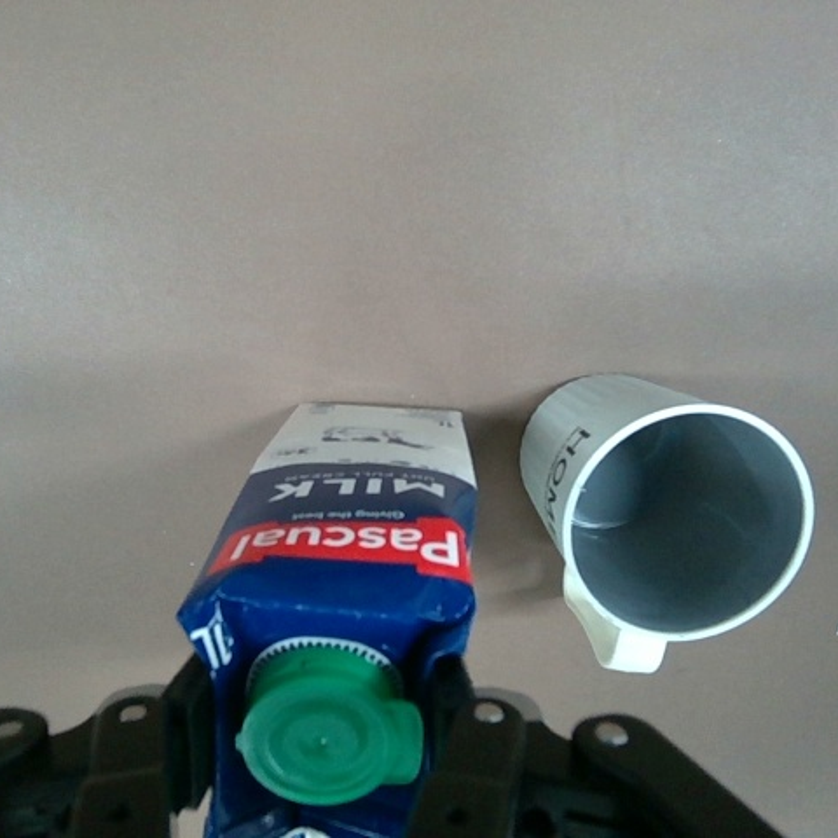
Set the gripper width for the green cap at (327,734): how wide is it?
Probably around 3.4 centimetres.
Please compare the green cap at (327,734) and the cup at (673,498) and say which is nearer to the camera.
I'd say the green cap.
